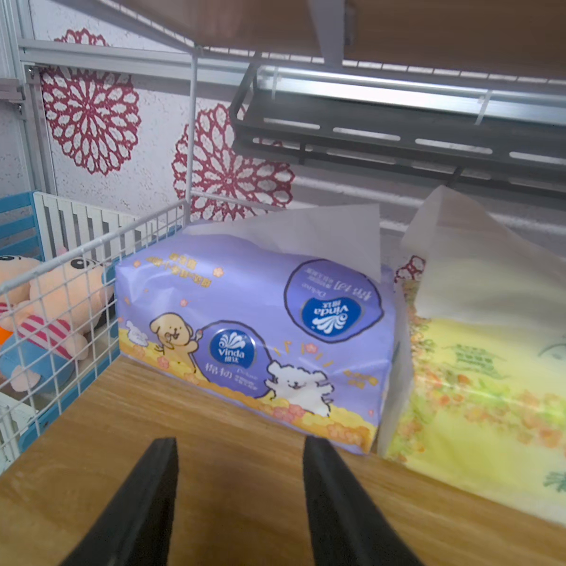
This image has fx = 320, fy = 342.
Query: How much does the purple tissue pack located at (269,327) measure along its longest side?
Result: I make the purple tissue pack located at (269,327) about 14 cm.
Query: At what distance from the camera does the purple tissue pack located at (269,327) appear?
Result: The camera is 15 cm from the purple tissue pack located at (269,327).
